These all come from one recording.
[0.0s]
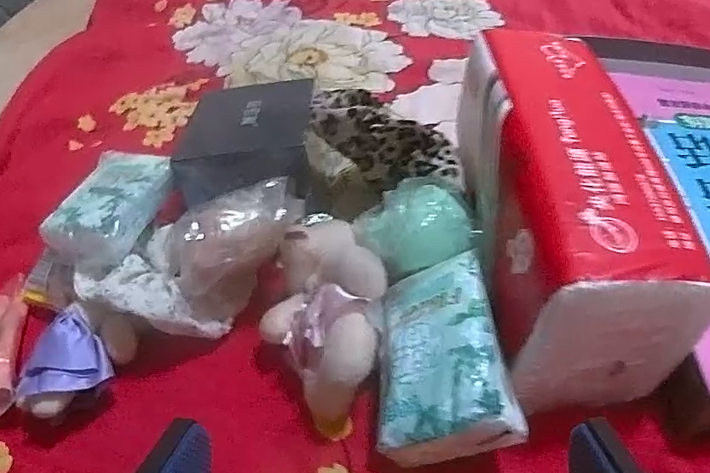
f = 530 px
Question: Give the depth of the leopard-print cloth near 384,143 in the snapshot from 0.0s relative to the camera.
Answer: It's 24.6 cm away.

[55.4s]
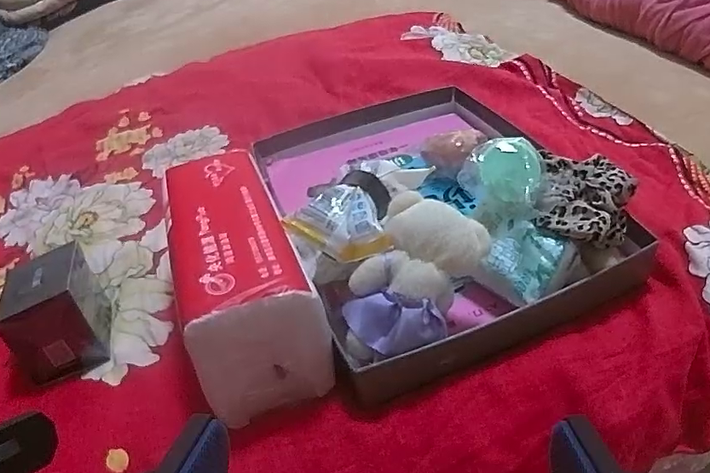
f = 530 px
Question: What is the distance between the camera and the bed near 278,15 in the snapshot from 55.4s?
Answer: It's 94.6 cm away.

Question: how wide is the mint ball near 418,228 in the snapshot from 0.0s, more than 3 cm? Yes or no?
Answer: Yes.

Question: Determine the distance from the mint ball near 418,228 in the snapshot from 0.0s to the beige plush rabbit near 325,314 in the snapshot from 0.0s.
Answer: Approximately 5.3 cm.

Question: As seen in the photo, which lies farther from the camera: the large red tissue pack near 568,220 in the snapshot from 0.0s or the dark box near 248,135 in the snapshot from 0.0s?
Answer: The farther one is the dark box.

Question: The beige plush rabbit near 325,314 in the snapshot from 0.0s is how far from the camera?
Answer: Somewhere near 20.0 cm.

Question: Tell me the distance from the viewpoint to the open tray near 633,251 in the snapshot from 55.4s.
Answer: Estimated at 35.0 cm.

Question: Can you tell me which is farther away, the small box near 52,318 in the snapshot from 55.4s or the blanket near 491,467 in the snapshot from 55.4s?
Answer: I think the small box.

